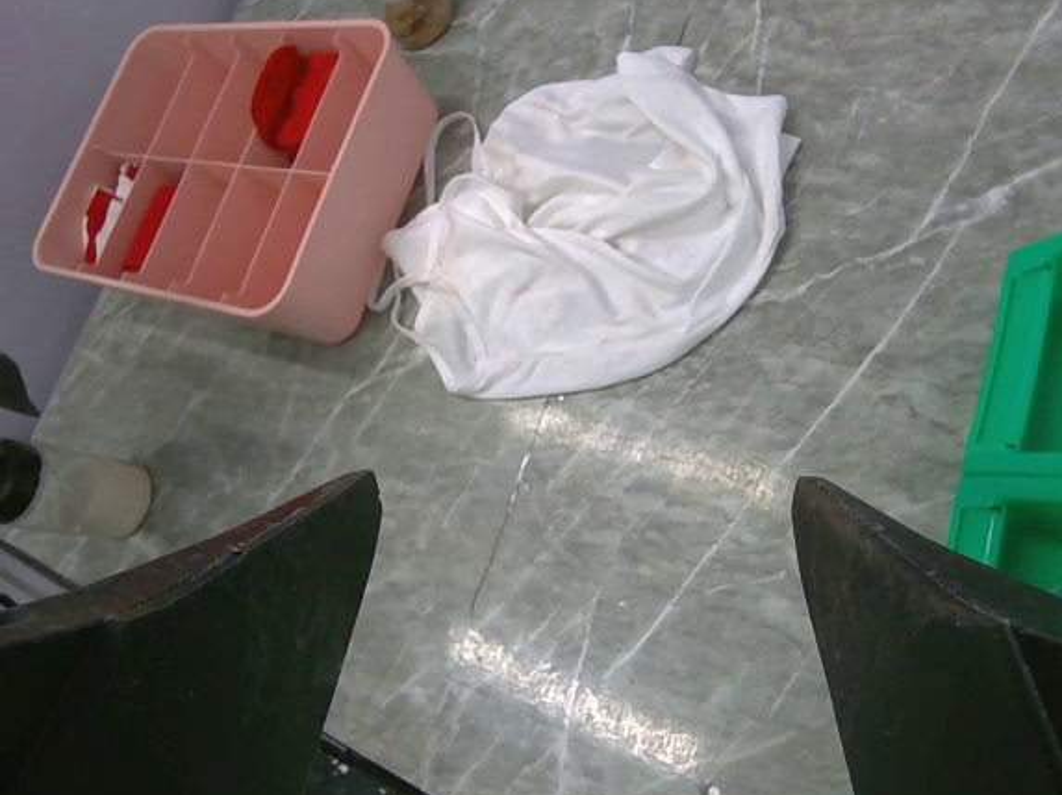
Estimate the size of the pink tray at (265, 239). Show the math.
Physical size ≈ 23.1 cm
Edges: (203, 305), (276, 24)
Apparent size = √((276 - 203)² + (305 - 24)²) = 290 px
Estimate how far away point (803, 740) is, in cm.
37.0
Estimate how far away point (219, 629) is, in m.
0.091
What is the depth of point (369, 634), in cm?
47.9
